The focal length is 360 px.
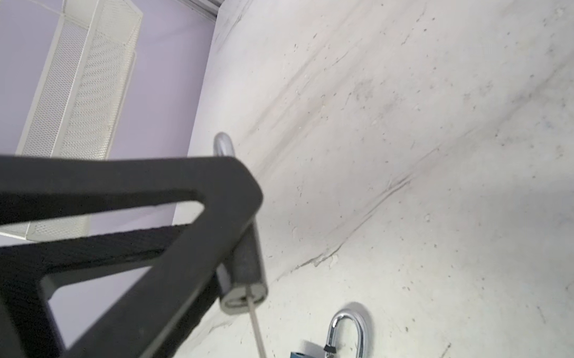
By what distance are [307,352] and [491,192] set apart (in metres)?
0.157

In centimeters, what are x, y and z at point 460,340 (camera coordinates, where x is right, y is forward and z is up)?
(8.3, 17.1, -7.3)

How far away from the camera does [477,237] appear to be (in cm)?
17.8

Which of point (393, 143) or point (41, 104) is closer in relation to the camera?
point (393, 143)

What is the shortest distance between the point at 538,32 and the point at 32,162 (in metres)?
0.220

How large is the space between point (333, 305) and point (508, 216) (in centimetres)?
12.1

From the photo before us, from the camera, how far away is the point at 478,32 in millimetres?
214

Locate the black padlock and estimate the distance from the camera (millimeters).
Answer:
(243, 275), 88 millimeters

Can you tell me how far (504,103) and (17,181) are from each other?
207 mm

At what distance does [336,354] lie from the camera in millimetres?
227

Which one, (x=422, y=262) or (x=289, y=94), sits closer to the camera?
(x=422, y=262)

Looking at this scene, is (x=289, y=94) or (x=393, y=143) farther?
(x=289, y=94)

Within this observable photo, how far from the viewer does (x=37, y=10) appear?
0.539m

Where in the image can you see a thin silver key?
(260,346)

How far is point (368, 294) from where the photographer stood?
0.729 feet

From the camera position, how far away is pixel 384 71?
26.9 centimetres

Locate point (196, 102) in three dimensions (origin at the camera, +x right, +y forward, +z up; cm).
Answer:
(-17.4, 68.3, 13.6)

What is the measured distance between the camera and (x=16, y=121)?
50.4 centimetres

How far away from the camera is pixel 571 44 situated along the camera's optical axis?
171mm
